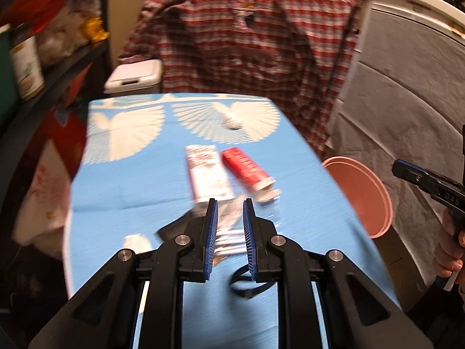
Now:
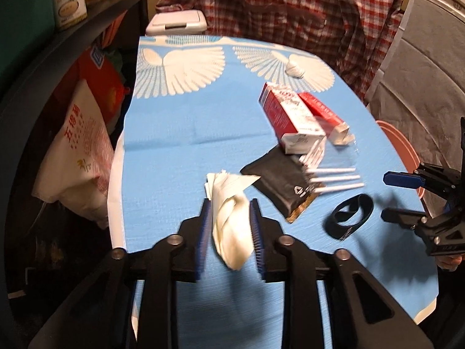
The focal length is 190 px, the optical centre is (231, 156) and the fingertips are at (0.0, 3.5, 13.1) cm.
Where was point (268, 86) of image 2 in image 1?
[187, 150]
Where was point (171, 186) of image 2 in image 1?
[102, 244]
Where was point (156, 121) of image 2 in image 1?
[95, 188]
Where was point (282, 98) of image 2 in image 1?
[195, 163]
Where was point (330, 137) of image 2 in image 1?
[251, 194]
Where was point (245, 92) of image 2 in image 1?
[174, 154]
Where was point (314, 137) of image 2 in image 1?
[220, 202]
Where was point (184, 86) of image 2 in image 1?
[122, 151]
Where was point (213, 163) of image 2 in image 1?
[135, 226]
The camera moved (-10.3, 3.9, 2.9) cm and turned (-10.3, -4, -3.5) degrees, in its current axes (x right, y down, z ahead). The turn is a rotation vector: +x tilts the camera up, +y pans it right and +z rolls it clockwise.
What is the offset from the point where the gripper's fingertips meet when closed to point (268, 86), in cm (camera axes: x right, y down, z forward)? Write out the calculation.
Match in image 1: (187, 150)
Lens distortion: small
With the camera's turn undone = (187, 150) rotated by (10.3, 4, 3.5) degrees = (201, 113)
Shift in x = 201 - 268 = -67 px
Pixels from centre = 201 - 231 = -30 px
Depth = (focal length * move right - pixels from centre * move ahead) / shift = (190 * (-10.3) - (-30) * 2.9) / (-67) = (-1957 - (-87)) / (-67) = -1870 / (-67) = 27.9 cm
Right of the camera ~ 5.9 cm
Down from the camera ~ -10.9 cm
Offset = (right, down, depth) - fingertips = (5.9, -10.9, 27.9) - (0.0, 3.5, 13.1) = (5.9, -14.4, 14.8) cm
Between the fingers? no
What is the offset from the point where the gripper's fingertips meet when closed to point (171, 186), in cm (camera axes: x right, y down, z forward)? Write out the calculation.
Match in image 1: (102, 244)
Lens distortion: too large to triangulate
Depth ~ 19.8 cm
Right of the camera ~ -6.4 cm
Down from the camera ~ 3.2 cm
Offset = (right, down, depth) - fingertips = (-6.4, 3.2, 19.8) - (0.0, 3.5, 13.1) = (-6.4, -0.3, 6.7) cm
Between the fingers? no
